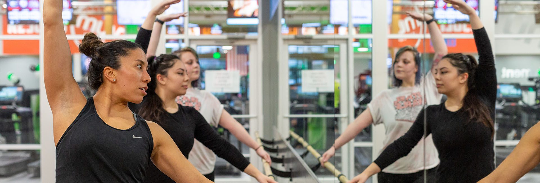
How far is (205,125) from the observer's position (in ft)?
7.79

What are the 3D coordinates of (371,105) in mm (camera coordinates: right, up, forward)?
(550, -79, 2232)

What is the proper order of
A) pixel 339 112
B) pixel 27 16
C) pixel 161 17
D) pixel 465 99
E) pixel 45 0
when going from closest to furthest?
pixel 45 0
pixel 465 99
pixel 339 112
pixel 161 17
pixel 27 16

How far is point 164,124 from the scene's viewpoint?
7.25ft

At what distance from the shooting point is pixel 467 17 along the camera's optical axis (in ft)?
6.51

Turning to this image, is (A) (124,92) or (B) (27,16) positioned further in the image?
(B) (27,16)

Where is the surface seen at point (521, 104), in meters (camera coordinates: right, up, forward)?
(1.71, -0.09, 2.80)

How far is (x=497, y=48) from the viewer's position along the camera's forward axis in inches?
93.5

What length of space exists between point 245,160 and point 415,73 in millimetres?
1022

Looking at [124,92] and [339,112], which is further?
[339,112]

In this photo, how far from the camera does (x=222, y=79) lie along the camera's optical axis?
5.63m

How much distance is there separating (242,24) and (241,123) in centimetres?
136

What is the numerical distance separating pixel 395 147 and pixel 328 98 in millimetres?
1103

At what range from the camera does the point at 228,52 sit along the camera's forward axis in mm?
5637

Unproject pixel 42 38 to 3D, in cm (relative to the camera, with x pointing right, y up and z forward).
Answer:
(-242, 57, 439)

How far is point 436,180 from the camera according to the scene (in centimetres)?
194

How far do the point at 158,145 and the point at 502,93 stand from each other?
2.27 m

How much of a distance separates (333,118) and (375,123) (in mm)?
315

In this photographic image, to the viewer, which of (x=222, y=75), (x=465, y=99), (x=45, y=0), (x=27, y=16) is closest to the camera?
(x=45, y=0)

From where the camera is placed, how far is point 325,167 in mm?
2760

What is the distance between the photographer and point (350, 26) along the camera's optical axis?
2271 millimetres

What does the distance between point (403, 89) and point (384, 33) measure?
31 centimetres
